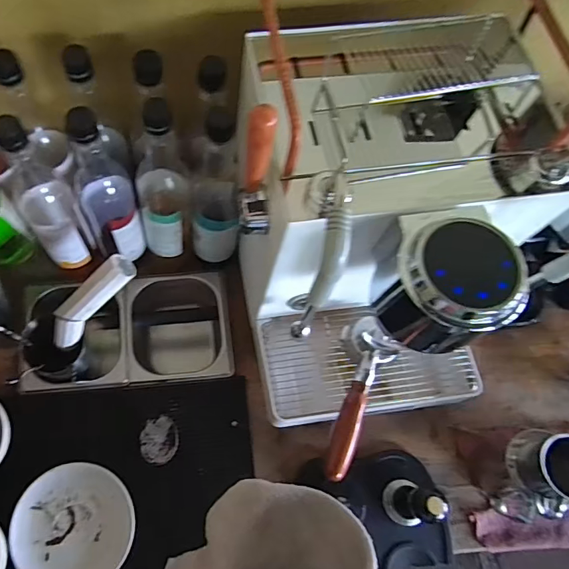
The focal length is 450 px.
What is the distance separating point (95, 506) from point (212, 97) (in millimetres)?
521

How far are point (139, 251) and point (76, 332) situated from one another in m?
0.158

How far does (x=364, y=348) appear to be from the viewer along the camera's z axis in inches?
23.58

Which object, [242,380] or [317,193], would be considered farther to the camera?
[242,380]

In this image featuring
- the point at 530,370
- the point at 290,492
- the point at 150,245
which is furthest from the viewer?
the point at 530,370

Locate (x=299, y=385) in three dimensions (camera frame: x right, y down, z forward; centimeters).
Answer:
(1.5, 14.1, 61.6)

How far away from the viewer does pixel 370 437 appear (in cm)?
67.0

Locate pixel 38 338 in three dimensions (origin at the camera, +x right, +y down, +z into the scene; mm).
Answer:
(-342, 75, 573)

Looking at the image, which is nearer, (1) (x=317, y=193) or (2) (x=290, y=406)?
(1) (x=317, y=193)

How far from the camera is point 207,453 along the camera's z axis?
23.57 inches

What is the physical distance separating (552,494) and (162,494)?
470 millimetres

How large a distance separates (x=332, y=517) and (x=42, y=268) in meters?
0.610

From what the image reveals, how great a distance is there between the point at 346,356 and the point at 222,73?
379 mm

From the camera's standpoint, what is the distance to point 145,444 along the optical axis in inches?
22.78

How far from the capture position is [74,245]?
594mm

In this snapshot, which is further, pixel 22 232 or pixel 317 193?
pixel 22 232

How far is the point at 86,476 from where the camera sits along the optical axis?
537 mm

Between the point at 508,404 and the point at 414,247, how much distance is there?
0.424 metres

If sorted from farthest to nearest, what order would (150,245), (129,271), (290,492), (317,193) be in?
(150,245) → (129,271) → (317,193) → (290,492)

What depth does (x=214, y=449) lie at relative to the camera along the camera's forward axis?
60.3cm

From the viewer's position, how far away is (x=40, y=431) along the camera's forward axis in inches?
24.33

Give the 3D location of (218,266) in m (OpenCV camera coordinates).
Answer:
(-0.111, -0.026, 0.716)

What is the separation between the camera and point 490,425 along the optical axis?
69.9cm
